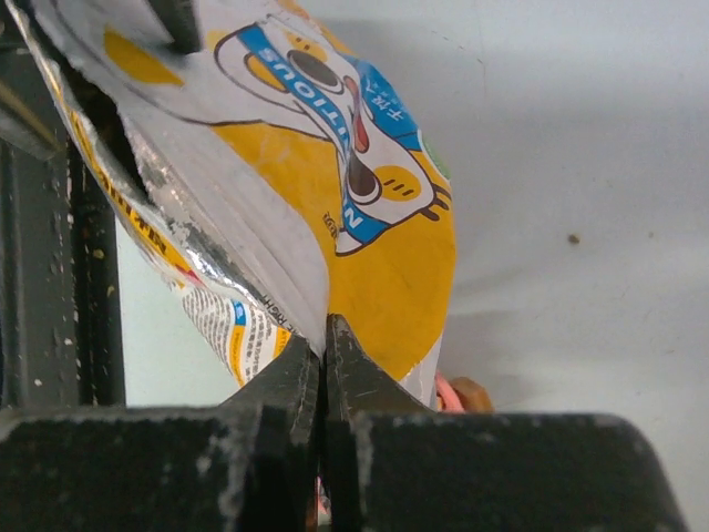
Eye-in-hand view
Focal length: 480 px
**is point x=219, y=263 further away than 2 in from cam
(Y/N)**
Y

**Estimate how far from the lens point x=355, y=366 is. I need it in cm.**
9.9 cm

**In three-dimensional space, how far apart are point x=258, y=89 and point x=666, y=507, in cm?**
14.8 cm

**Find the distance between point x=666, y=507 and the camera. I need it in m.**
0.032 m

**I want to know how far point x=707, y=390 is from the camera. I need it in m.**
0.442 m

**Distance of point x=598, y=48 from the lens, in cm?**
42.8 cm

